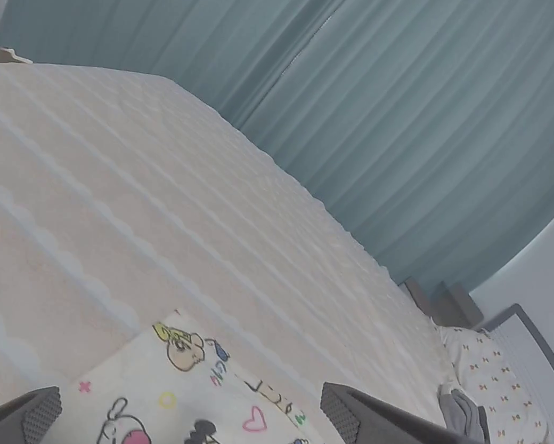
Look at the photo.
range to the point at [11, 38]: 41 inches
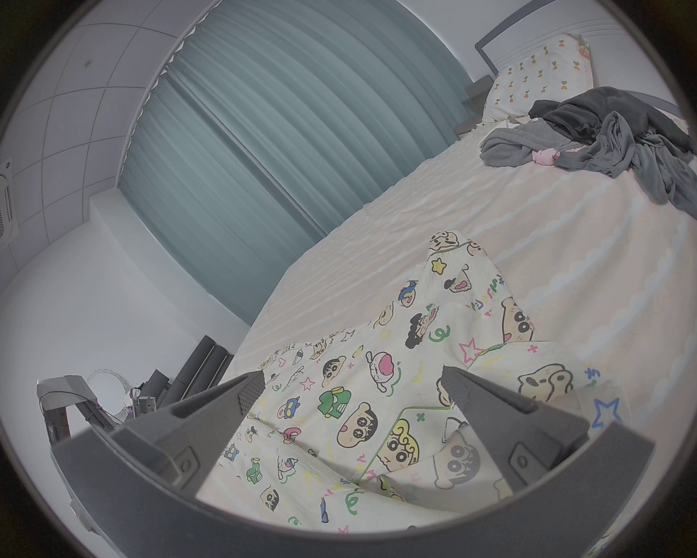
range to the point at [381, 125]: 41 inches
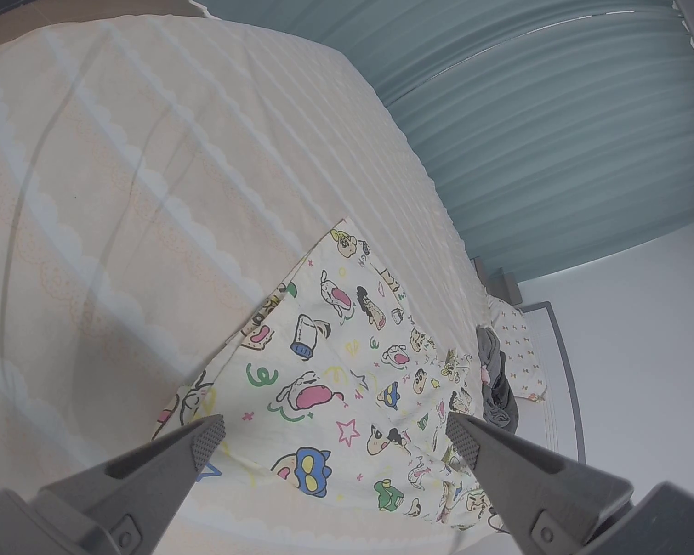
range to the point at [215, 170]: 8 inches
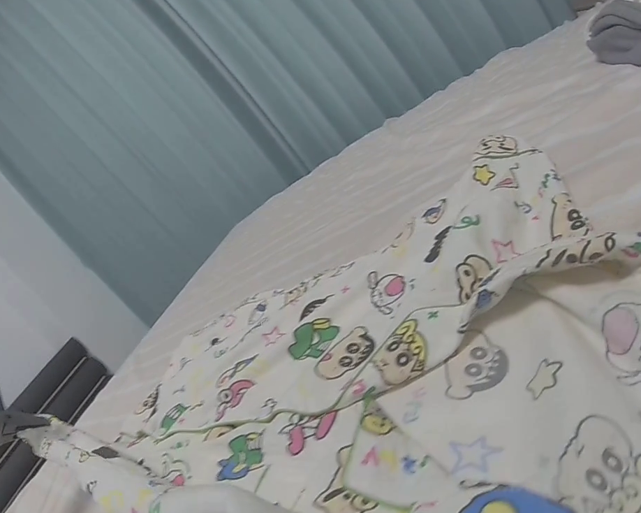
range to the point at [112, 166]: 72 inches
